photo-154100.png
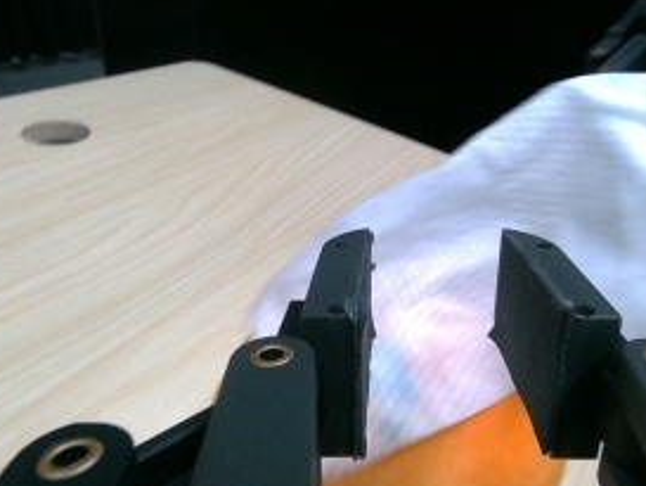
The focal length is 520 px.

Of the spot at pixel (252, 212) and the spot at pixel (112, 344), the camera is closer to the spot at pixel (112, 344).
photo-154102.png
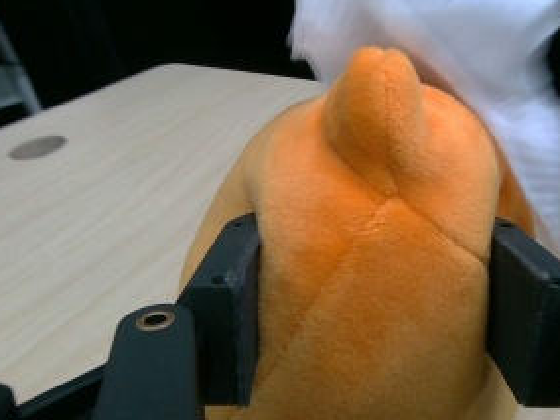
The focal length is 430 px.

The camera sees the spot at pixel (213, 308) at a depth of 7.1 centimetres.
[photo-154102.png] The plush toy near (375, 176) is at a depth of 8.3 centimetres.
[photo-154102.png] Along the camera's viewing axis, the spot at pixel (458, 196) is 8.1 centimetres out.
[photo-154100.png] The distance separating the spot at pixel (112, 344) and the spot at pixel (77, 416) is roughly 4.3 centimetres.
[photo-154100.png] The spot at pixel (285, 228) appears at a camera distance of 38.3 centimetres.
